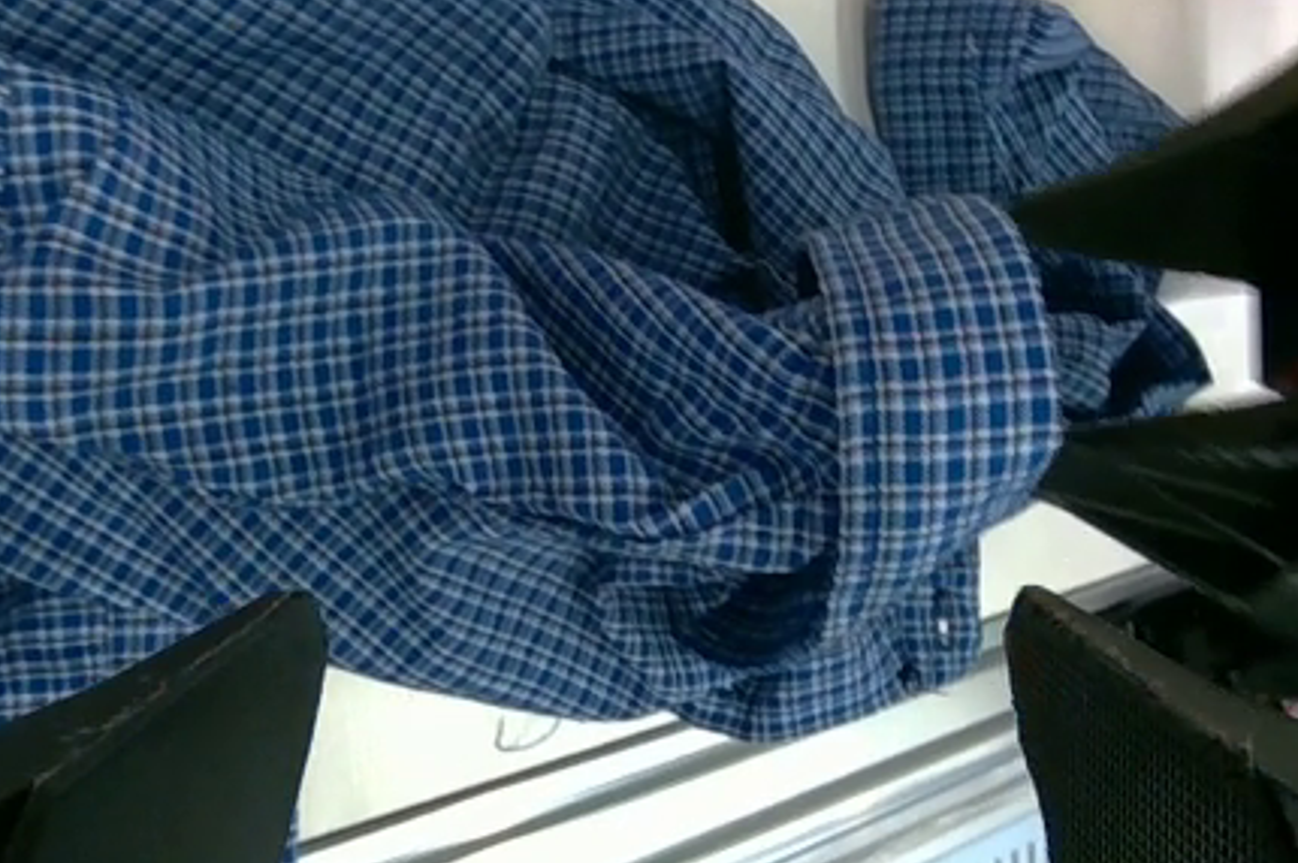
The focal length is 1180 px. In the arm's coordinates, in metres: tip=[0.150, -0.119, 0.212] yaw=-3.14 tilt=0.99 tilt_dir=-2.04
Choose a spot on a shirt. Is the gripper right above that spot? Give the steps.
Shirt: pixel (421, 285)
Where the gripper would land: (284, 533)
Error right in the picture ~ 0.016 m
Error up in the picture ~ 0.054 m
Picture right, in the arm's axes = (cos(yaw), sin(yaw)) = (cos(-3.14), sin(-3.14)) = (-1.000, -0.002)
Picture up, in the arm's axes = (-sin(yaw), cos(yaw)) = (0.002, -1.000)
Move = error right * picture right + error up * picture up = 0.016 * (-1.000, -0.002) + 0.054 * (0.002, -1.000) = (-0.016, -0.054) m
Goal = tip + move = (0.150, -0.119) + (-0.016, -0.054) = (0.134, -0.173) m
Distance to move = sqrt((-0.016)**2 + (-0.054)**2) = 0.056 m
Lined up (within 0.02 m)? 0.056 >= 0.02, so no
